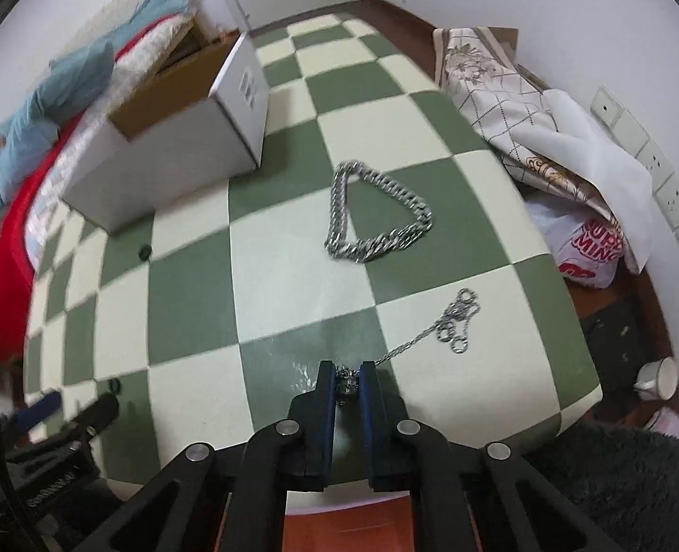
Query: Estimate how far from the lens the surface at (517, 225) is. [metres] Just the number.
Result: 0.144
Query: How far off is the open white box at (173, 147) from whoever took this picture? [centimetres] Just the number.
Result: 16.3
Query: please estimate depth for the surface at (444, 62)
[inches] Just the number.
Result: 20.9
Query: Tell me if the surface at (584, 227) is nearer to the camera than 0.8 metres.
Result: Yes.
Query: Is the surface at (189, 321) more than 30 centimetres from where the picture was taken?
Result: No.
